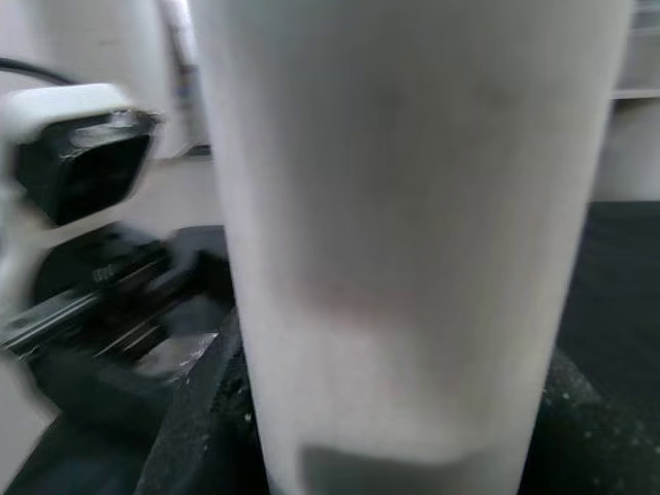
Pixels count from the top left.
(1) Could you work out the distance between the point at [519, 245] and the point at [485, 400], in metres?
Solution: 0.021 metres
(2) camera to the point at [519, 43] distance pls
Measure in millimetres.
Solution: 41 millimetres
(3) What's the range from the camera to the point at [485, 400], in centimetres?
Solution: 5.4 centimetres
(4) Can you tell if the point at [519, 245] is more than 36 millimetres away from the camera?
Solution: yes
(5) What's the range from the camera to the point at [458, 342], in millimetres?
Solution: 52 millimetres
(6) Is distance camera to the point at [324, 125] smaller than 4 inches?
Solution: yes
